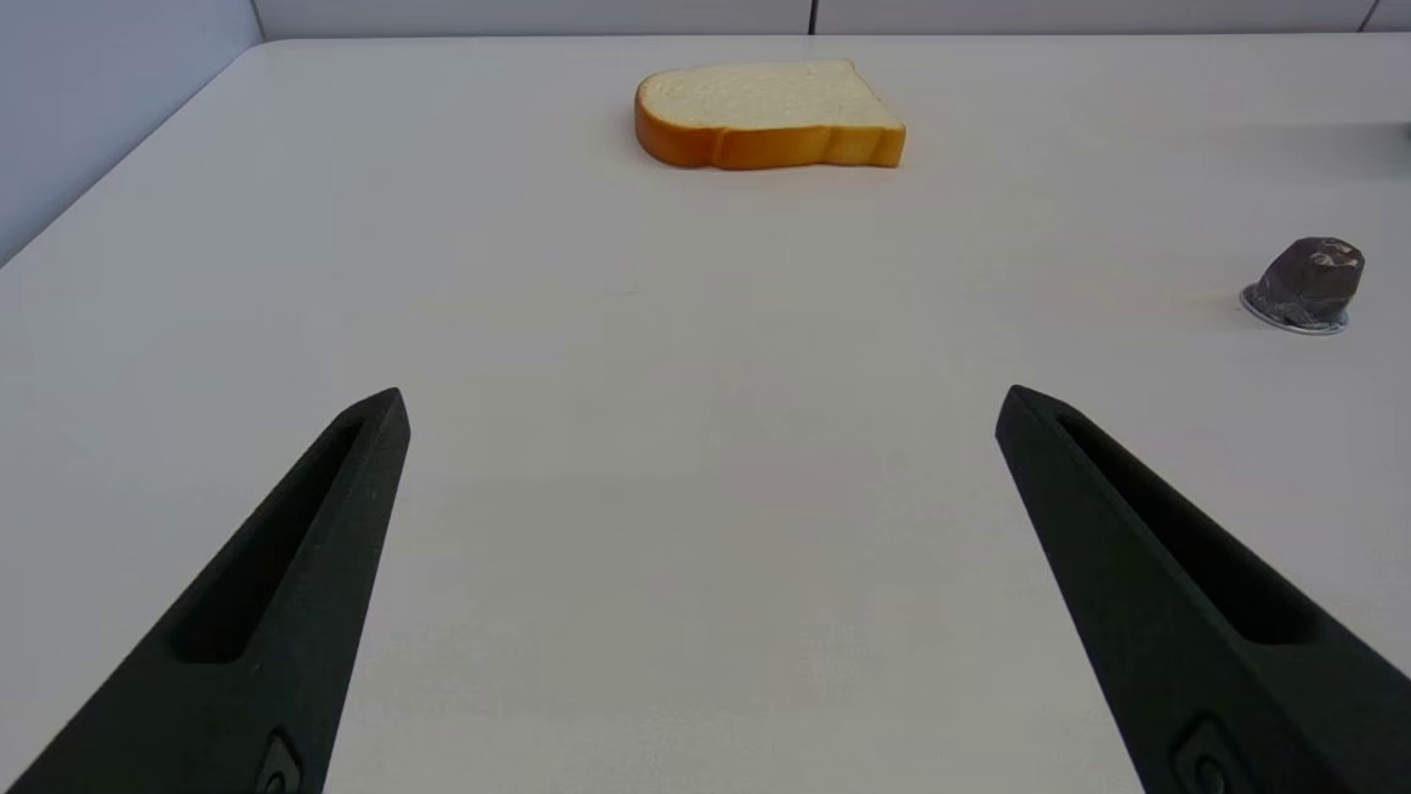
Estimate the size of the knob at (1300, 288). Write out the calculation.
True span ≈ 3.5 cm
Edge pixels: (1286, 329), (1318, 237)
Span in the image = sqrt((1318 - 1286)^2 + (329 - 237)^2) = 97 px
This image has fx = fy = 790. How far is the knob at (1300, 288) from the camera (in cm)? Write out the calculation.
Depth = focal length * true span / span in the image = 790 * 3.5 / 97 = 28.5 cm
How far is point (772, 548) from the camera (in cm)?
22.2
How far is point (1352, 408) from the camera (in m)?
0.27
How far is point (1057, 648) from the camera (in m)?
0.20
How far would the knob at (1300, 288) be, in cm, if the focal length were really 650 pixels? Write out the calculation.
Depth = focal length * true span / span in the image = 650 * 3.5 / 97 = 23.5 cm
